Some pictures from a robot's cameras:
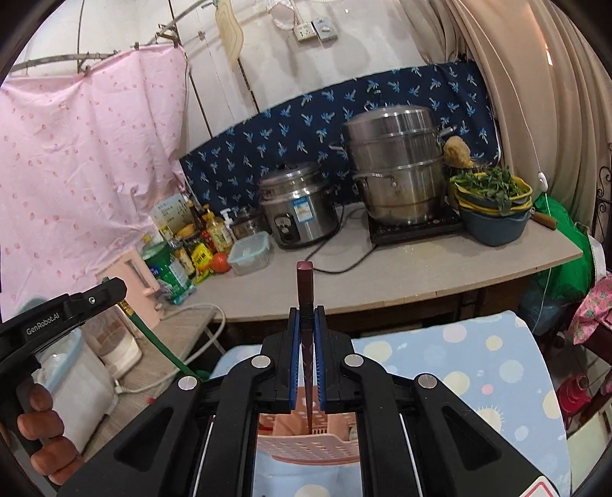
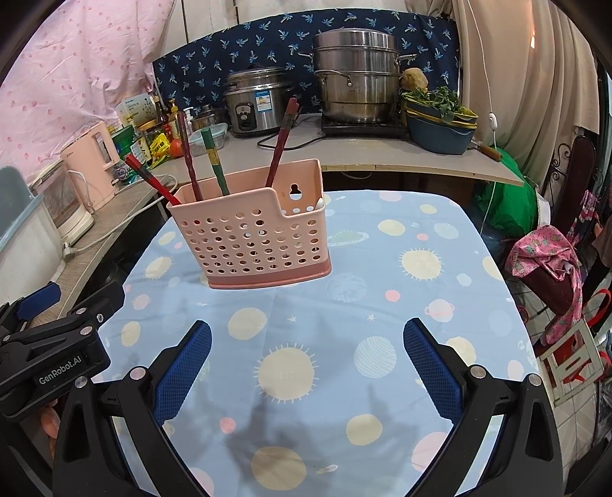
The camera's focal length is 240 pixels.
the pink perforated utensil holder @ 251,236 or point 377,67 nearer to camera The pink perforated utensil holder @ 251,236
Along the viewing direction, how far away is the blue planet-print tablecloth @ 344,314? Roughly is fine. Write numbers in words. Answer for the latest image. Eleven inches
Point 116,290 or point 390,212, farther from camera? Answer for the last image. Point 390,212
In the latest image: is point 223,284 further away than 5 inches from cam Yep
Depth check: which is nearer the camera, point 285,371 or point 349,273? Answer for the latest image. Point 285,371
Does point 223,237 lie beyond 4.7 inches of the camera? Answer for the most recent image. Yep
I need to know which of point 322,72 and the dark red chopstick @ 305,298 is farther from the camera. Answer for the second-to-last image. Point 322,72
